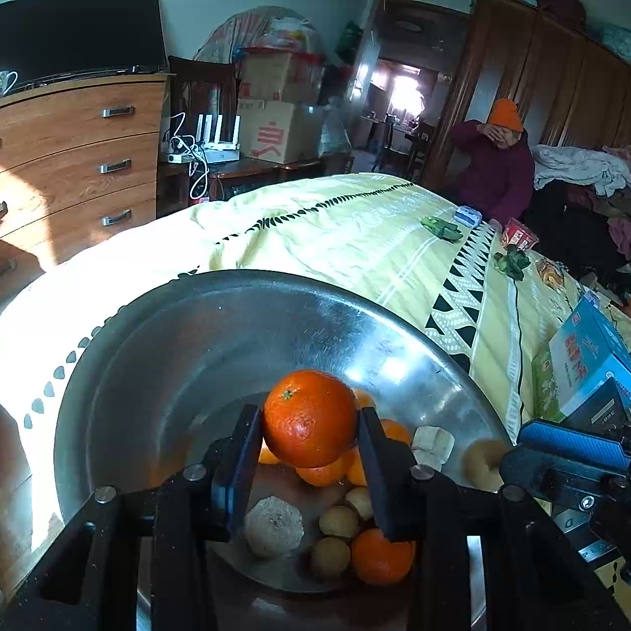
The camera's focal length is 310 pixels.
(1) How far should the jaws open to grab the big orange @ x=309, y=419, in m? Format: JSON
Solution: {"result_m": 0.034}
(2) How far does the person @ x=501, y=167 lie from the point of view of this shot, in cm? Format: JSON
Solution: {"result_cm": 115.1}
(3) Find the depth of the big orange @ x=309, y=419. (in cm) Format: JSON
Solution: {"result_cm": 10.5}
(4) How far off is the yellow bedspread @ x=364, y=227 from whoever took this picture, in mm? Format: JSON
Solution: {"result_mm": 601}
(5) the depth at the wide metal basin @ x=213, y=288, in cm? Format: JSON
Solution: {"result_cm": 20.5}
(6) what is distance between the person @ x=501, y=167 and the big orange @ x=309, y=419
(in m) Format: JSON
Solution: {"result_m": 1.644}
